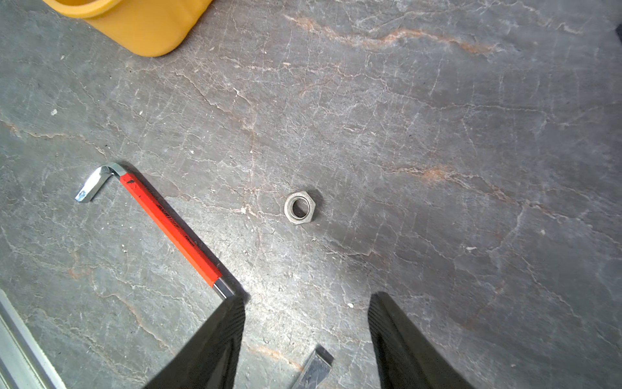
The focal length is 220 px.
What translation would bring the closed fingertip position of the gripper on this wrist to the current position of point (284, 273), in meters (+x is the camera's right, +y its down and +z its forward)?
(-0.018, 0.012, 0.080)

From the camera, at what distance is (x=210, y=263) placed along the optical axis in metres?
0.180

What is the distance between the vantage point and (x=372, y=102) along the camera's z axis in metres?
0.181

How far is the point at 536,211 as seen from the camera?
6.06 inches

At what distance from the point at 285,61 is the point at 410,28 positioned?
109 millimetres

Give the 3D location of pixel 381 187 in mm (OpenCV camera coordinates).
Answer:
(59, -1, 172)

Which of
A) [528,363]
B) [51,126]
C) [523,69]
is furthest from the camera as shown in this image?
[51,126]

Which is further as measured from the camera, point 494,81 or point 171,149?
point 171,149

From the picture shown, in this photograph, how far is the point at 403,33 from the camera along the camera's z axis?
7.24 inches

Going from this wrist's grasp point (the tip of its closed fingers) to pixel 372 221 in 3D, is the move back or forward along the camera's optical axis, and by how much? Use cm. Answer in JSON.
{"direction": "forward", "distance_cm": 7.5}

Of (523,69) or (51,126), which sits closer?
(523,69)

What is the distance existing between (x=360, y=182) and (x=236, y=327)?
126mm

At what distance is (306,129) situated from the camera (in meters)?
0.187

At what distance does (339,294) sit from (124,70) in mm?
291

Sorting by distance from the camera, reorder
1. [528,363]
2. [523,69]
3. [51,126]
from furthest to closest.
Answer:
[51,126]
[523,69]
[528,363]

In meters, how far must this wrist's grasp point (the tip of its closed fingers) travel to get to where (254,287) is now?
0.096

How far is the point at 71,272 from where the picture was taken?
20.5 centimetres

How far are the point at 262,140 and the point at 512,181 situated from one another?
0.194 meters

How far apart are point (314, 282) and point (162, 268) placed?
0.444 ft

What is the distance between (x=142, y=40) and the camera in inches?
7.59

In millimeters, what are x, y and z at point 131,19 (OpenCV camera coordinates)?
(-141, -127, 175)

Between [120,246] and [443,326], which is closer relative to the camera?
[443,326]

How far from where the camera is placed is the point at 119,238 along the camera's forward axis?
0.202 meters

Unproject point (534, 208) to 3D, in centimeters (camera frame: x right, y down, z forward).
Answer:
(16.2, 1.3, 15.4)

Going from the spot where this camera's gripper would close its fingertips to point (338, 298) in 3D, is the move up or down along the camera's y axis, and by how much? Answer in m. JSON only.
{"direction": "down", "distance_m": 0.027}

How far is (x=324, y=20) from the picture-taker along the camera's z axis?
196 millimetres

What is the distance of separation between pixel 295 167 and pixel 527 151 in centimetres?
17.4
